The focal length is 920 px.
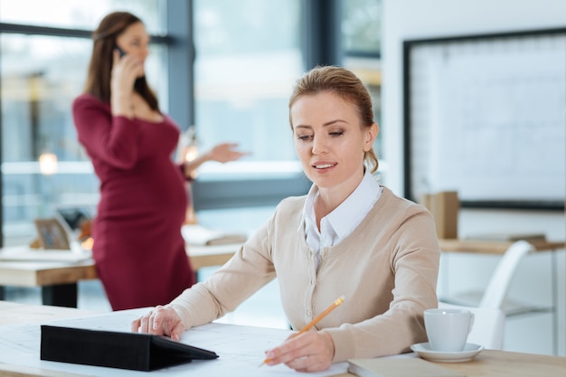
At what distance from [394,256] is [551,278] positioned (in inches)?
110

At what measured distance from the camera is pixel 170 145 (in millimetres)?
3566

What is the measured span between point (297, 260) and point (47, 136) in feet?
9.55

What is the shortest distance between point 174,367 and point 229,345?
190mm

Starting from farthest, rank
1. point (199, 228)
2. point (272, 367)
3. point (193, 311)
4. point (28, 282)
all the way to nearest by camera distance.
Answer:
1. point (199, 228)
2. point (28, 282)
3. point (193, 311)
4. point (272, 367)

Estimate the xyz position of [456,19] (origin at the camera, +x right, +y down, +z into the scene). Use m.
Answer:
(0.91, -0.89, 4.85)

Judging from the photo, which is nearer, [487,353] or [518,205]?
[487,353]

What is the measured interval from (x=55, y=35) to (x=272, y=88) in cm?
162

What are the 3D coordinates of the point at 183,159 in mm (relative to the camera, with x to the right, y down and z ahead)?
(-471, -136, 4332)

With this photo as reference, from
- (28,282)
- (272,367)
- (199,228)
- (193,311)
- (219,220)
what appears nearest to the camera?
(272,367)

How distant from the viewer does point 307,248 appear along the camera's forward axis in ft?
7.01

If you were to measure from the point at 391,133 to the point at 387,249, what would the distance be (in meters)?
3.17

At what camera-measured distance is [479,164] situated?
4793 mm

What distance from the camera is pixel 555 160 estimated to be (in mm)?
4547

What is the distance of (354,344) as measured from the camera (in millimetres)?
1691

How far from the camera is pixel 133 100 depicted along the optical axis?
354 cm

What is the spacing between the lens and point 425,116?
498 centimetres

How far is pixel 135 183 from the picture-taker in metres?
3.46

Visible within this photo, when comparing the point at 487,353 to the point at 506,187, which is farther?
the point at 506,187

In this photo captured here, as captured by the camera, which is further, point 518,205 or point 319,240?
point 518,205

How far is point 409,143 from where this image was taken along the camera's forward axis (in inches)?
198

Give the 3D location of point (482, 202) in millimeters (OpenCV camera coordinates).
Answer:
(1036, 70, 4777)

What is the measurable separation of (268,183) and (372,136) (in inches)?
140
